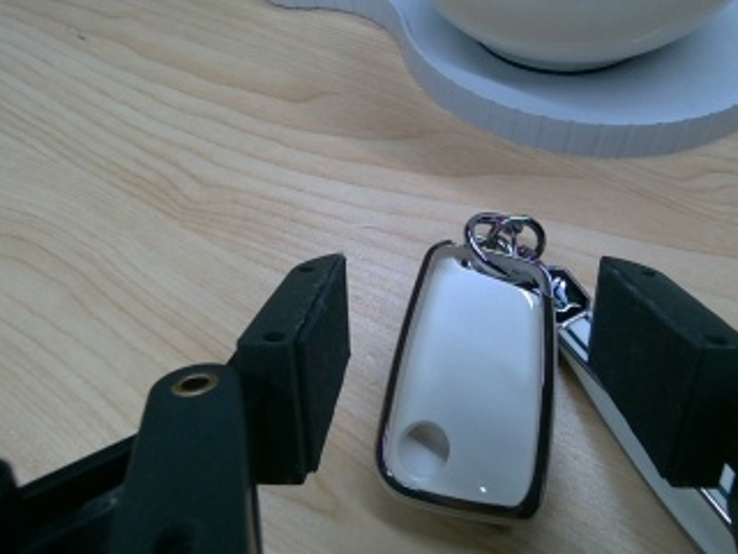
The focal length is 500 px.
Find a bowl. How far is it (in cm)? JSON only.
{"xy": [554, 35], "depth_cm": 15.8}
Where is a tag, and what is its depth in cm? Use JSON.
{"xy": [462, 435], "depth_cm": 11.7}
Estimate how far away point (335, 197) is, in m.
0.181
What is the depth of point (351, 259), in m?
0.166
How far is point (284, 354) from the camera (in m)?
0.071
